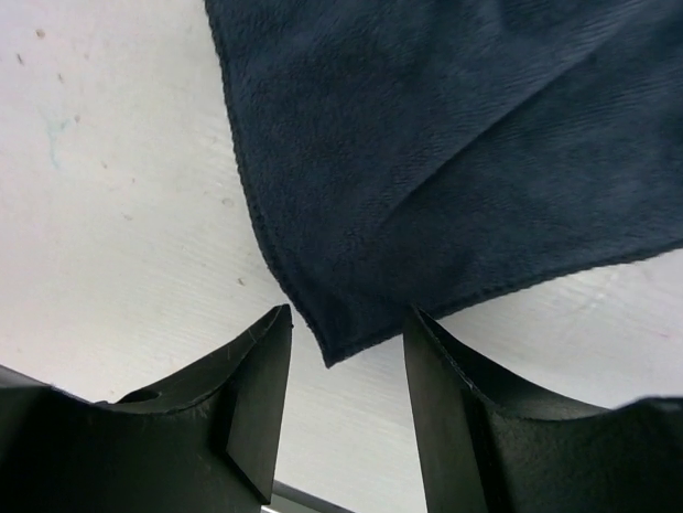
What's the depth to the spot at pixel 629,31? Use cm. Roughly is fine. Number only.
12

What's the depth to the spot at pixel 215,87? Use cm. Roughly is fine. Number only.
16

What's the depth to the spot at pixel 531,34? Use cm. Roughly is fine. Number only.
13

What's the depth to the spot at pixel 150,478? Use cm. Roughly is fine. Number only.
5

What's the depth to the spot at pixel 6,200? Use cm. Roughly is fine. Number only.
21

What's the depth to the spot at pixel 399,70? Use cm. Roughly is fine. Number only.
14

